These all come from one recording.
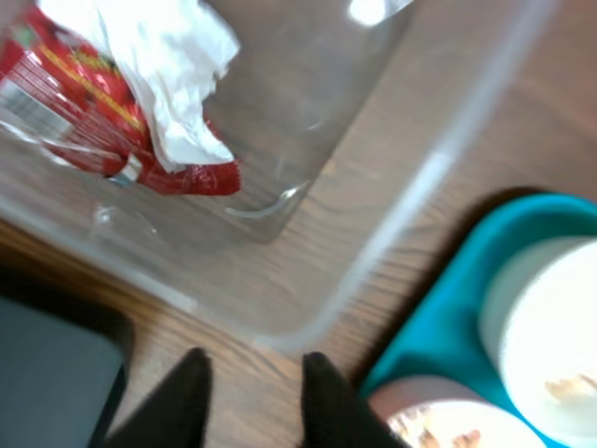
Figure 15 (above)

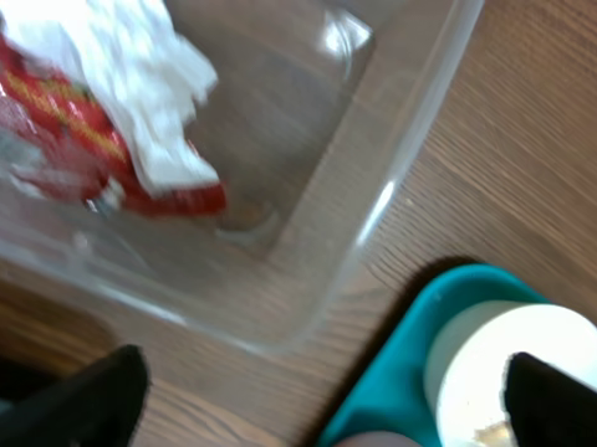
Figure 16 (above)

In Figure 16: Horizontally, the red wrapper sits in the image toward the left.
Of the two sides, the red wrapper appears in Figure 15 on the left.
